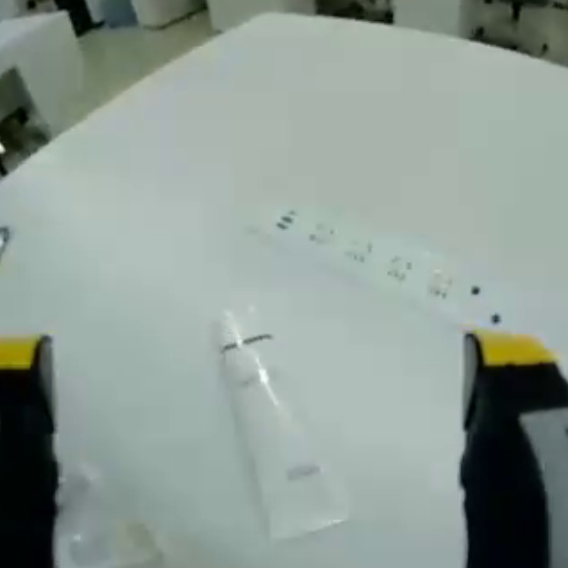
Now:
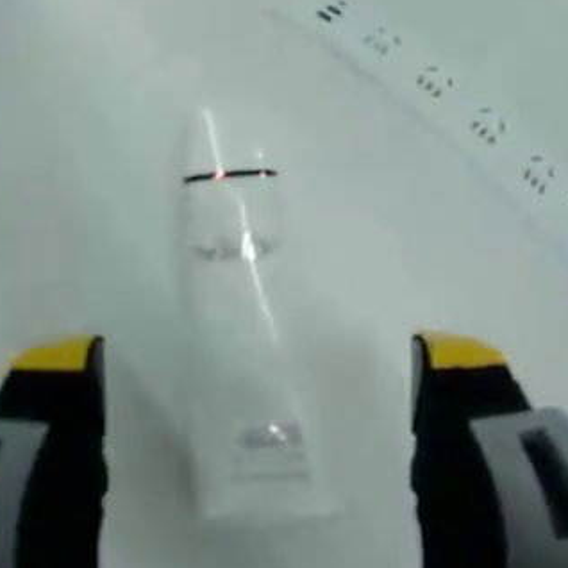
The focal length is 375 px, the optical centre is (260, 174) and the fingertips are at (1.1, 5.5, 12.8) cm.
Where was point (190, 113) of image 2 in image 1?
[212, 310]
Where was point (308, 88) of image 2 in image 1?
[280, 280]
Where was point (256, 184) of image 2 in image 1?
[262, 344]
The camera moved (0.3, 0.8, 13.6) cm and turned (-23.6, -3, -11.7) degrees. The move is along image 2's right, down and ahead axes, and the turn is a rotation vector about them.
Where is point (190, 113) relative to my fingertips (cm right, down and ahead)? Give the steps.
Same point in image 1: (212, 310)
Lens distortion: too large to triangulate
Depth by eye ~ 20.1 cm
Right of the camera = (x - centre x) * depth / focal length = (190 - 260) * 20.1 / 375 = -3.8 cm
Down from the camera = (y - centre y) * depth / focal length = (113 - 174) * 20.1 / 375 = -3.3 cm
Offset = (right, down, depth) - fingertips = (-3.8, -3.3, 20.1) - (1.1, 5.5, 12.8) = (-4.9, -8.8, 7.3) cm
Between the fingers? no
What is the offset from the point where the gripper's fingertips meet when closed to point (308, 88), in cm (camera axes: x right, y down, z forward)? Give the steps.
Same point in image 1: (280, 280)
Lens distortion: too large to triangulate
Depth by eye ~ 20.4 cm
Right of the camera ~ 2.7 cm
Down from the camera ~ -4.8 cm
Offset = (right, down, depth) - fingertips = (2.7, -4.8, 20.4) - (1.1, 5.5, 12.8) = (1.6, -10.3, 7.6) cm
Between the fingers? no
